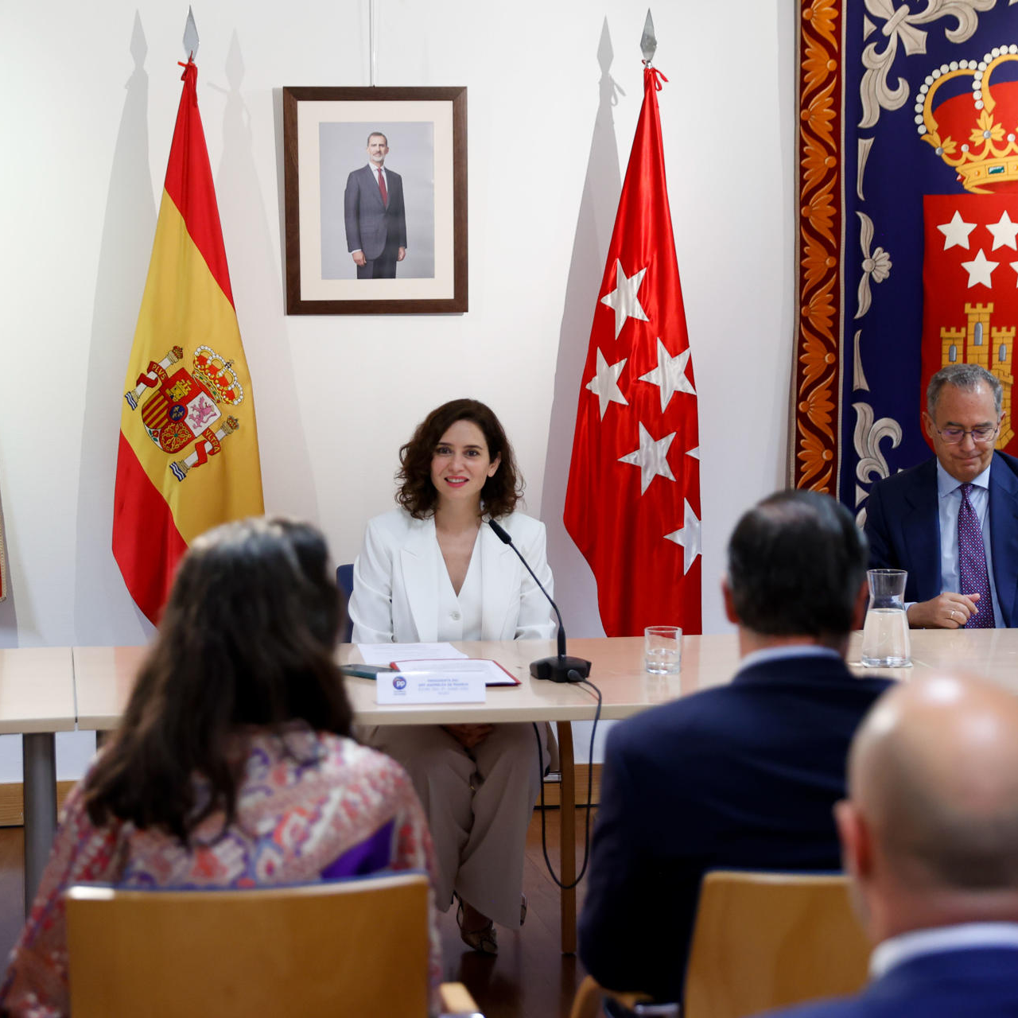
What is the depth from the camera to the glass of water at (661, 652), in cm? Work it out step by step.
Edges: (663, 625), (663, 674)
True size across the line of sight ≈ 10.6 cm
Apparent size = 674 - 625 = 49 px
Focal length ≈ 1280 px
Depth = focal length * true size / apparent size = 1280 * 10.6 / 49 = 276.9 cm
